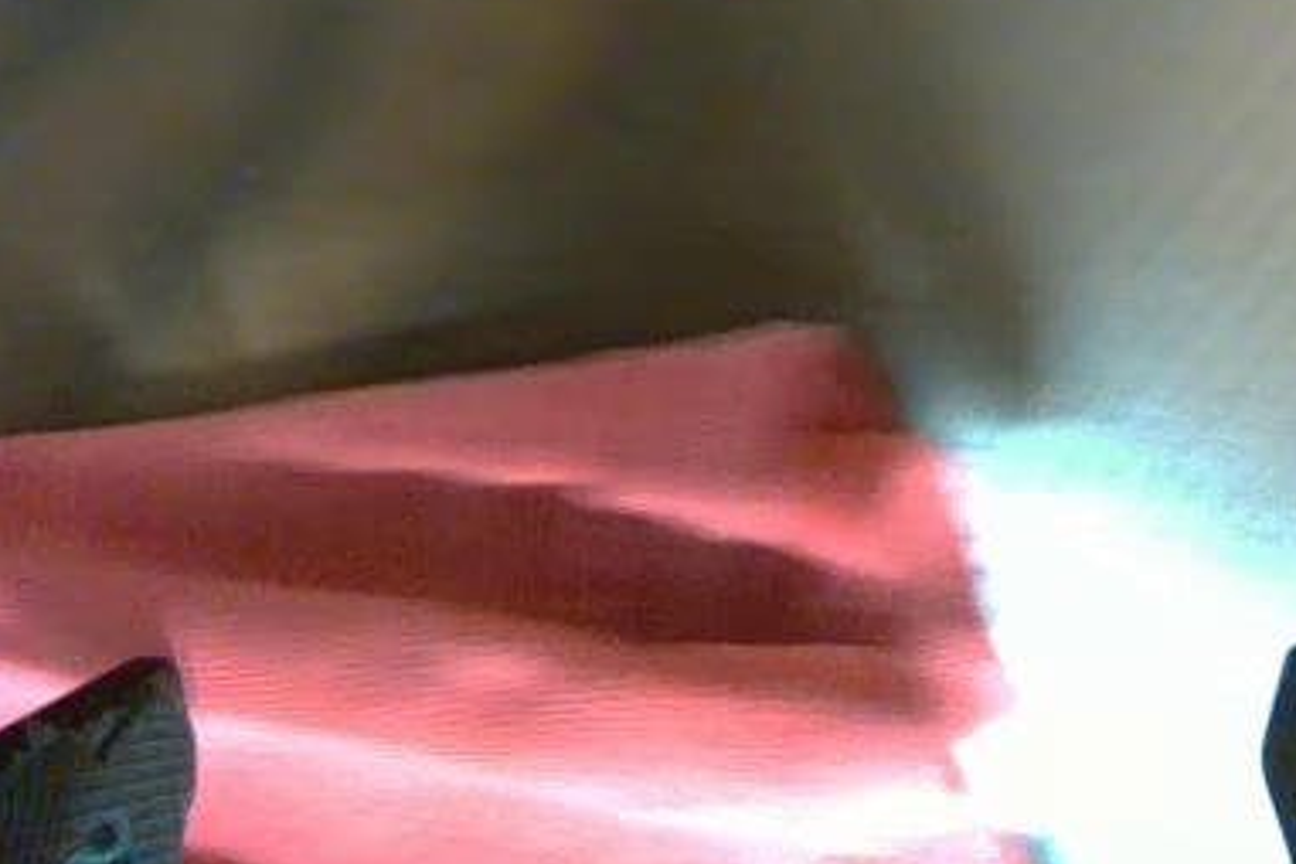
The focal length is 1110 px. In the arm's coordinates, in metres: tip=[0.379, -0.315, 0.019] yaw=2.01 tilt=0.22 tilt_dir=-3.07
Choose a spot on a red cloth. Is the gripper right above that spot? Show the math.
Red cloth: at (559, 610)
Where the gripper would land: (697, 597)
Offset right in the picture ≈ -0.015 m
Offset up in the picture ≈ -0.002 m
Picture right, in the arm's axes = (cos(yaw), sin(yaw)) = (cos(2.01), sin(2.01)) = (-0.425, 0.905)
Picture up, in the arm's axes = (-sin(yaw), cos(yaw)) = (-0.905, -0.425)
Move = offset right × picture right + offset up × picture up = -0.015 × (-0.425, 0.905) + (-0.002) × (-0.905, -0.425) = (0.008, -0.013) m
Goal = tip + move = (0.379, -0.315) + (0.008, -0.013) = (0.387, -0.328) m
Distance to move = √(0.008² + (-0.013)²) = 0.015 m
Lined up (within 0.02 m)? 0.015 < 0.02, so yes
